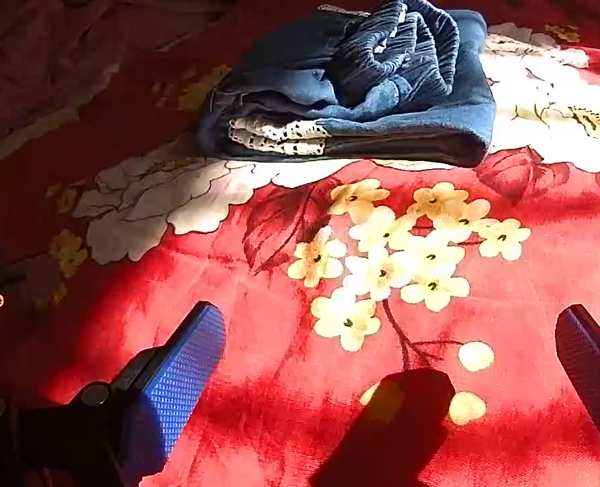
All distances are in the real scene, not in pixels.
<question>How far is point (265,27) from point (404,105)?</question>
<answer>38.8 cm</answer>
<question>Which is the far one, point (394,336) or point (381,195)?</question>
<answer>Point (381,195)</answer>
<question>How far off is point (350,346) from point (394,336)?</question>
<answer>1.7 cm</answer>
